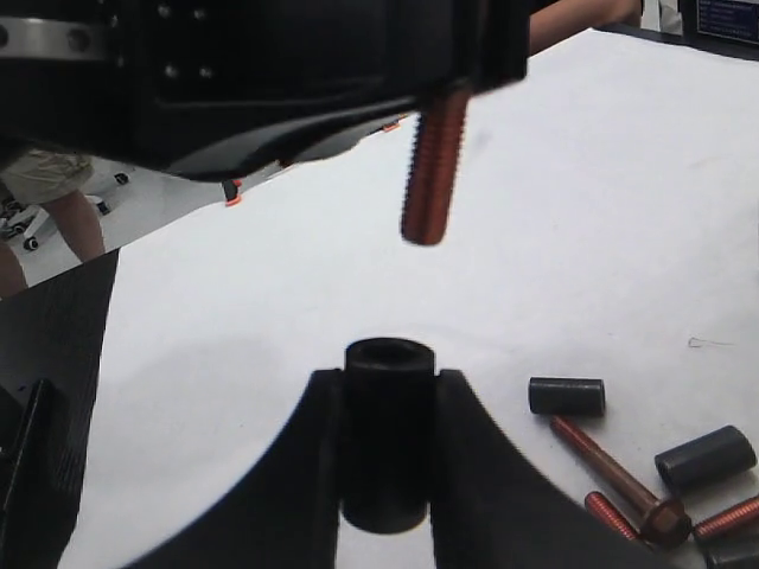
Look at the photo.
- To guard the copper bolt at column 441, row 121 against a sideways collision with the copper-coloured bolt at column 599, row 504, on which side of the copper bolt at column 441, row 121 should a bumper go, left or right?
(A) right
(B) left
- A
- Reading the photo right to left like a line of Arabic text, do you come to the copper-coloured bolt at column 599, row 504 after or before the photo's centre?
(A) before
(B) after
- A
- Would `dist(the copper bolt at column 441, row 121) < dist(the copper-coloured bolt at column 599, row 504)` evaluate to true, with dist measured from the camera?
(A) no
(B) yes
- B
